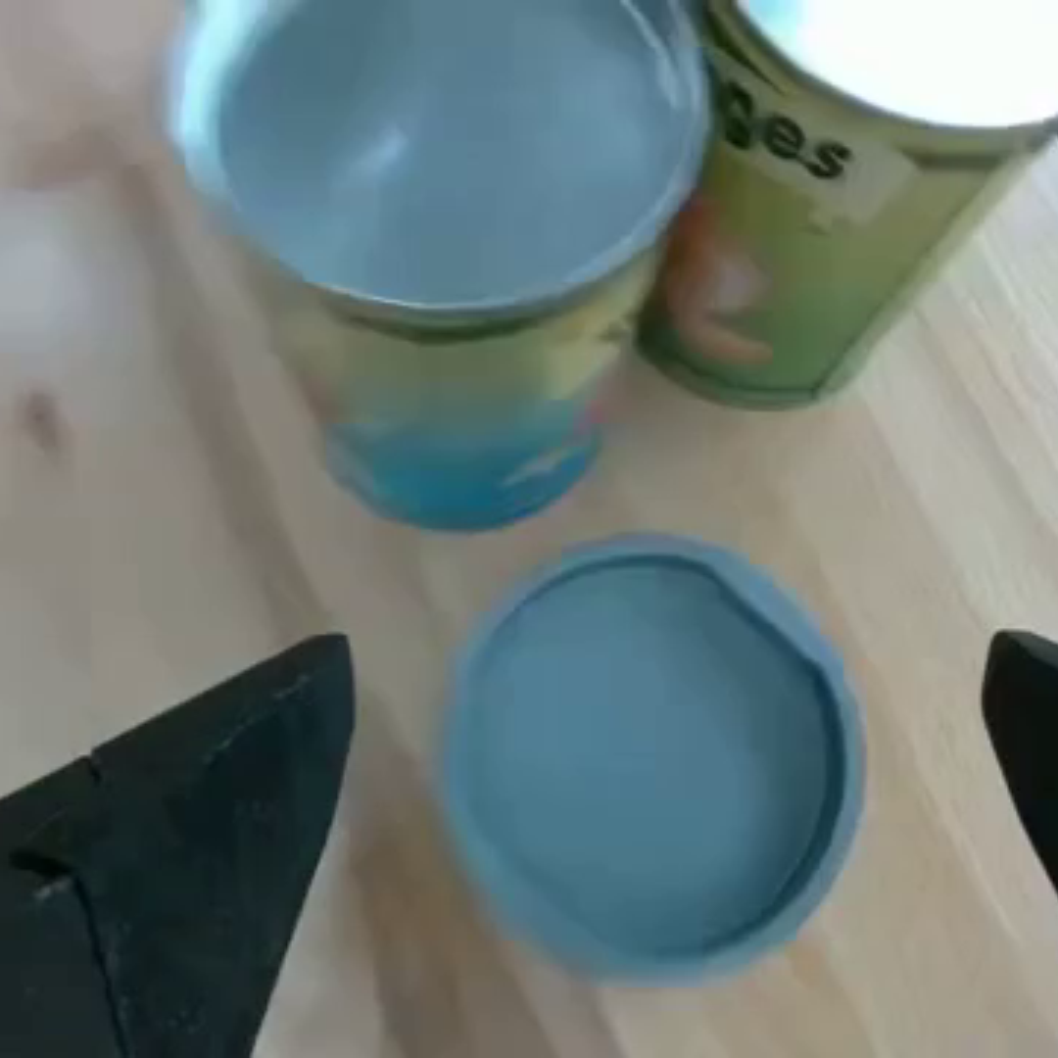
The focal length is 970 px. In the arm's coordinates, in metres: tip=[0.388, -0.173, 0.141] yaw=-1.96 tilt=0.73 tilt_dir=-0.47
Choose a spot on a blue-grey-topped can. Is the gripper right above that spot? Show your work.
Blue-grey-topped can: pixel (653, 747)
Going straight down, the gripper lands at: (655, 740)
Error right in the picture: about -0.001 m
Error up in the picture: about -0.001 m
Picture right, in the arm's axes = (cos(yaw), sin(yaw)) = (cos(-1.96), sin(-1.96)) = (-0.379, -0.925)
Picture up, in the arm's axes = (-sin(yaw), cos(yaw)) = (0.925, -0.379)
Move = error right * picture right + error up * picture up = -0.001 * (-0.379, -0.925) + (-0.001) * (0.925, -0.379) = (-0.001, 0.001) m
Target = tip + move = (0.388, -0.173) + (-0.001, 0.001) = (0.387, -0.172) m
Length of the move = sqrt((-0.001)^2 + 0.001^2) = 0.001 m
Lined up (within 0.02 m)? 0.001 < 0.02, so yes
